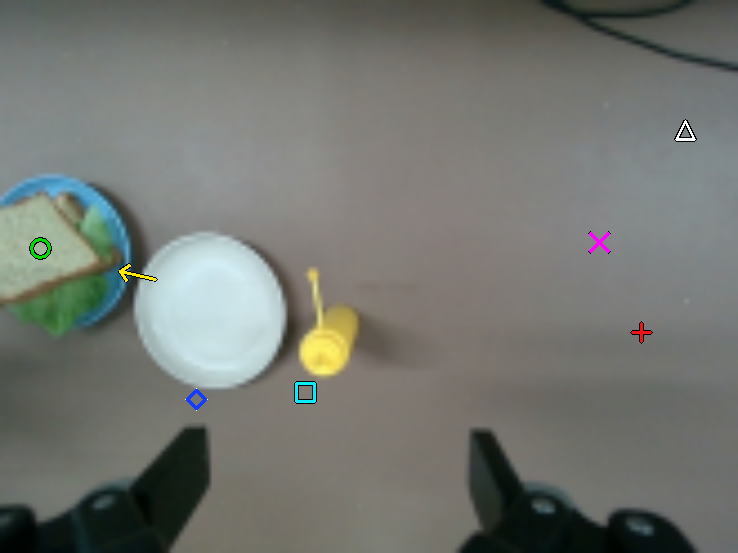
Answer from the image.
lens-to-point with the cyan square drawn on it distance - 588mm
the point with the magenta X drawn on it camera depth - 530mm
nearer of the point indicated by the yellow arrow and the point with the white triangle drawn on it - the point with the white triangle drawn on it
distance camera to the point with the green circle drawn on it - 528mm
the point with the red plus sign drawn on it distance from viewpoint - 536mm
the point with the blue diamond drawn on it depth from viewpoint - 604mm
